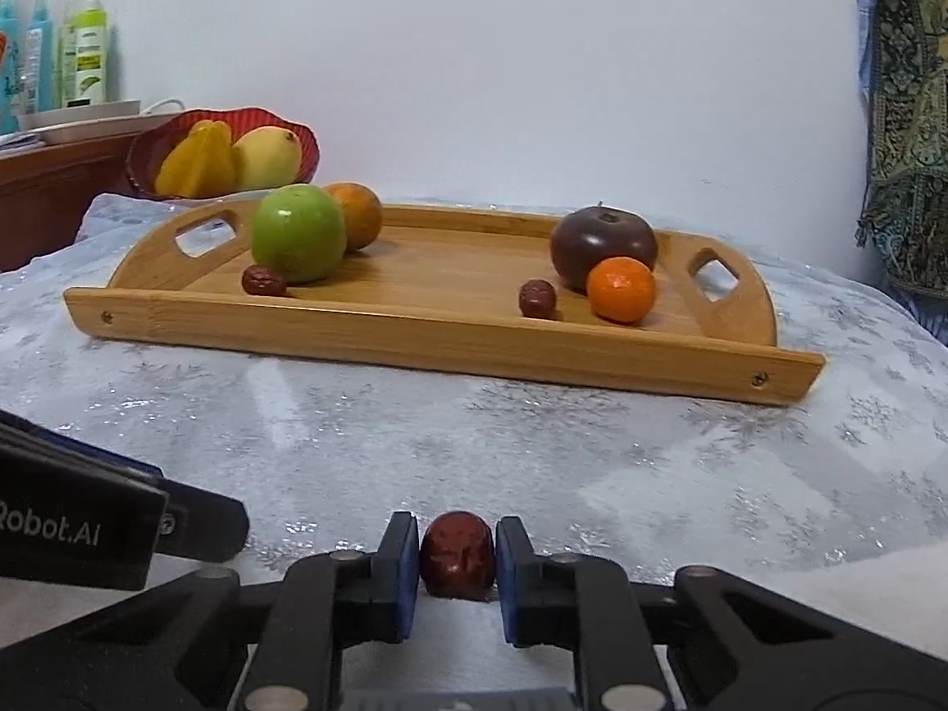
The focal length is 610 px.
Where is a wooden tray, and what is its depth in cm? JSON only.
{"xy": [717, 347], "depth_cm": 24.7}
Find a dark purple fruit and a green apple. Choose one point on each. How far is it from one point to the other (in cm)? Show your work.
Dark purple fruit: pixel (590, 235), depth ~ 33.9 cm
Green apple: pixel (298, 232), depth ~ 32.4 cm
Gap across the image ~ 16.4 cm
Depth gap = 33.9 - 32.4 = 1.5 cm
Total distance = sqrt(gap across the image**2 + depth gap**2) = sqrt(16.4**2 + 1.5**2) = 16.5 cm
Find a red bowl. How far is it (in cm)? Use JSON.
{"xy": [148, 150], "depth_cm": 59.3}
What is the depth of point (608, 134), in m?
0.727
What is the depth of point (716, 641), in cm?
6.9
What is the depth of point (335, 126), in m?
0.786
